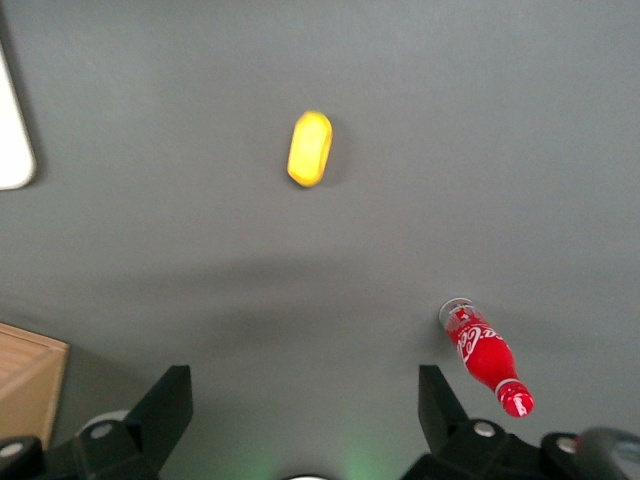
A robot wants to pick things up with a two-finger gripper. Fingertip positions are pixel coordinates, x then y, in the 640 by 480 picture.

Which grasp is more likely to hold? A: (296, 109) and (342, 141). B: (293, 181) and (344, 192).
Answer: A

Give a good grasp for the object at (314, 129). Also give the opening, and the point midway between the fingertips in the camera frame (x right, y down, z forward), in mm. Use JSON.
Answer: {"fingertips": [[284, 143], [336, 155]], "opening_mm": 63, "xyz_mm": [-17, -108, 456]}

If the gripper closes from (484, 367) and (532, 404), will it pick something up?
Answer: Yes

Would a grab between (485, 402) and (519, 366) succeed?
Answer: Yes

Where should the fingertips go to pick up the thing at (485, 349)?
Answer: [[469, 398], [540, 364]]

